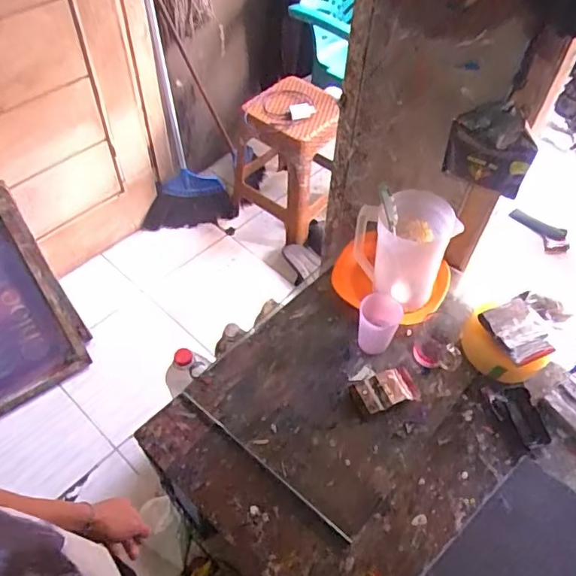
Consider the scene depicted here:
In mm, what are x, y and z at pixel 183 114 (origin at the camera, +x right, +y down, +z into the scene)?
(-469, -780, 2393)

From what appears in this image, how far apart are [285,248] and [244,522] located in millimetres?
1428

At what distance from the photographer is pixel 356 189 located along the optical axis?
1.260 meters

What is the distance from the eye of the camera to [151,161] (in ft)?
6.933

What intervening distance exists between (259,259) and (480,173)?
1.357 m

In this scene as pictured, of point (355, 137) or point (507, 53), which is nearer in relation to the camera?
point (507, 53)

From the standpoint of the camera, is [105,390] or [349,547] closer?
[349,547]

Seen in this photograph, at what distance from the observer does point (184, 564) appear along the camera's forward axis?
1413 mm

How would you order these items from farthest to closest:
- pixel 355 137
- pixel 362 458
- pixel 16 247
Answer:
1. pixel 16 247
2. pixel 355 137
3. pixel 362 458

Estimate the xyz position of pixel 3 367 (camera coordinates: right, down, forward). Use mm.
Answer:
(-911, 254, 1702)

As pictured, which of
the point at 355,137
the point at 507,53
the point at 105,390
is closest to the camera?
the point at 507,53

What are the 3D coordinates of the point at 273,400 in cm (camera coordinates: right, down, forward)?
(-2.7, 20.5, 96.8)

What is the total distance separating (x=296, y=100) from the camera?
6.508ft

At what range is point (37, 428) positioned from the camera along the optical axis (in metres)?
1.704

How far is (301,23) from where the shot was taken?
7.161ft

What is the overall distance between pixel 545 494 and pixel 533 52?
2.220 feet

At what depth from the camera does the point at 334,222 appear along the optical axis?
4.648 feet

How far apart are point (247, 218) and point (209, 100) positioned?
0.505 m

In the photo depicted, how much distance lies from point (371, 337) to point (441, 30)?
53.4cm

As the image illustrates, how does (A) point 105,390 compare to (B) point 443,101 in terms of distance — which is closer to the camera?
(B) point 443,101

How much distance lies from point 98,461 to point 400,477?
1114 mm

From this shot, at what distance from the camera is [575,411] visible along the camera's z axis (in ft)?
3.139

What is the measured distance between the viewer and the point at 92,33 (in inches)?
59.61
